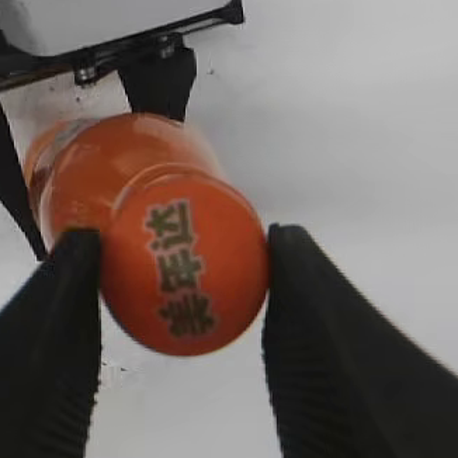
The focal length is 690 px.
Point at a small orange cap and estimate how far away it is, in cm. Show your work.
Location: (184, 245)
Edges: (184, 167), (184, 356)
Apparent span = 356 - 167 = 189 px
Real span ~ 3.1 cm
Depth = focal length * real span / apparent span = 690 * 3.1 / 189 = 11.3 cm
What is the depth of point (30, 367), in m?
0.077
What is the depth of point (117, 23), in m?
0.194
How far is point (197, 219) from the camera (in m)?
0.113
